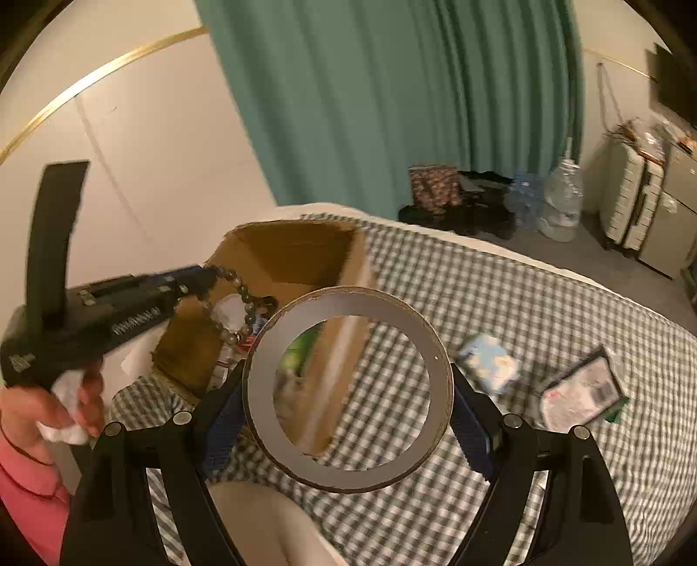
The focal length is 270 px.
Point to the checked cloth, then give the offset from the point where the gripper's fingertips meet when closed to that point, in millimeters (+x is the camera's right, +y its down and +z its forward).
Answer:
(545,314), offset (286, -4, 185)

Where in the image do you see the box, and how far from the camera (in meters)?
(349,261), 0.293 meters

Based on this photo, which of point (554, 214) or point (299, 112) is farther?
point (554, 214)

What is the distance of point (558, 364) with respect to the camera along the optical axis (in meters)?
0.267

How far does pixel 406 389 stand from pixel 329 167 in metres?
0.763

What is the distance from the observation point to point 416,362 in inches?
13.21

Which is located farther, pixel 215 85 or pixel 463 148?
pixel 463 148

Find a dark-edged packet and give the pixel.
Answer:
(580, 392)

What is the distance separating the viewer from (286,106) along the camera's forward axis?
619mm

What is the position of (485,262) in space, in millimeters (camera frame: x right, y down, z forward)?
(223, -47, 393)

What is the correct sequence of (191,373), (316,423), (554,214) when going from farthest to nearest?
(554,214) → (191,373) → (316,423)

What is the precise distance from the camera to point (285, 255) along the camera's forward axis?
42.0 cm

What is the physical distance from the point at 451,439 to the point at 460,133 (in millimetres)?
1883

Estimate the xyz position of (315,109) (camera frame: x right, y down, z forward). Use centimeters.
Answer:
(-10.2, -56.6, 69.4)

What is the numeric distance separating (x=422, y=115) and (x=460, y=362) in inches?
55.65

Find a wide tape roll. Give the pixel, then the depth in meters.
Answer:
(262, 383), 0.095 meters

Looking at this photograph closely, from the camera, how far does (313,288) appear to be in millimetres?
456

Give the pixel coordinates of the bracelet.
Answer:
[246,298]

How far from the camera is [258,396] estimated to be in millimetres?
91

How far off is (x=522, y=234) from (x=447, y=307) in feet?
3.921

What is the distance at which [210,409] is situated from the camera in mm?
74

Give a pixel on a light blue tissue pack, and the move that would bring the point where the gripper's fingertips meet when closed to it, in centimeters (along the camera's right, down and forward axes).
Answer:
(488, 362), offset (17.0, 4.9, 15.9)

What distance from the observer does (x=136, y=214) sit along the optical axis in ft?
1.281
